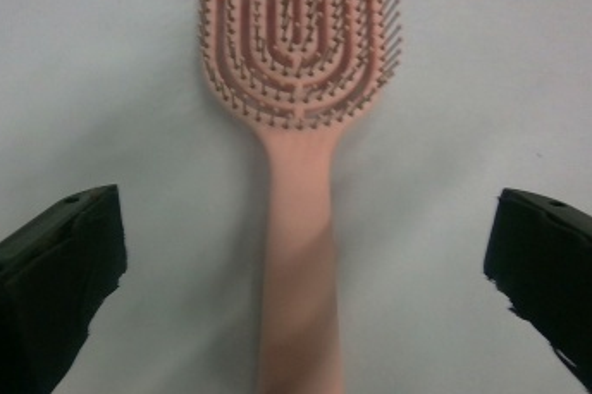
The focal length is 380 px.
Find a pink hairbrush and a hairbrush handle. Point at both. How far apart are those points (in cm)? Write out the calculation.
Pink hairbrush: pixel (302, 38), depth ~ 13.9 cm
Hairbrush handle: pixel (298, 329), depth ~ 12.2 cm
Offset across the image ~ 10.2 cm
Depth offset = 13.9 - 12.2 = 1.7 cm
Distance = sqrt(offset across the image**2 + depth offset**2) = sqrt(10.2**2 + 1.7**2) = 10.3 cm
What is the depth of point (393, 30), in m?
0.15
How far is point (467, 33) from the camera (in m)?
0.15
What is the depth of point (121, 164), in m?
0.15
